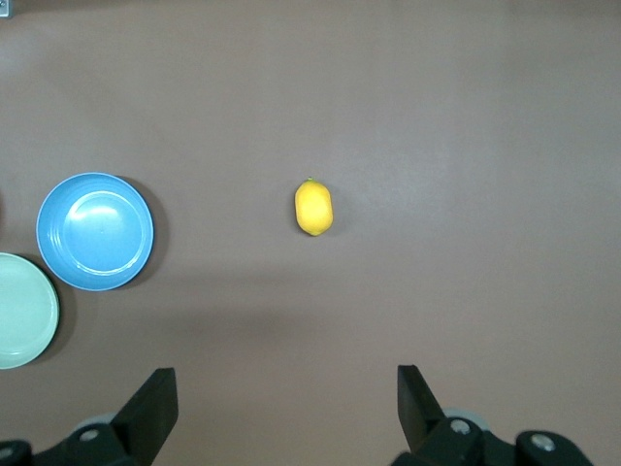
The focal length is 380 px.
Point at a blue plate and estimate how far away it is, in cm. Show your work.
Position in the image: (93, 222)
Opposite edges: (95, 173), (95, 290)
Apparent size = 290 − 173 = 117 px
Physical size ≈ 19.9 cm
Depth = focal length × physical size / apparent size = 380 × 19.9 / 117 = 64.6 cm
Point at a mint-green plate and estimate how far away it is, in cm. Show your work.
Position in the image: (29, 300)
Opposite edges: (29, 261), (29, 361)
Apparent size = 361 − 261 = 100 px
Physical size ≈ 17.3 cm
Depth = focal length × physical size / apparent size = 380 × 17.3 / 100 = 65.7 cm
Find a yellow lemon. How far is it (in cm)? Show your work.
Position in the image: (313, 203)
Opposite edges: (310, 177), (316, 234)
Apparent size = √((316 − 310)² + (234 − 177)²) = 57 px
Physical size ≈ 9.0 cm
Depth = focal length × physical size / apparent size = 380 × 9.0 / 57 = 60.0 cm
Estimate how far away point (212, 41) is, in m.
0.631
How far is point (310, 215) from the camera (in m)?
0.575
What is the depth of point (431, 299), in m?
0.637
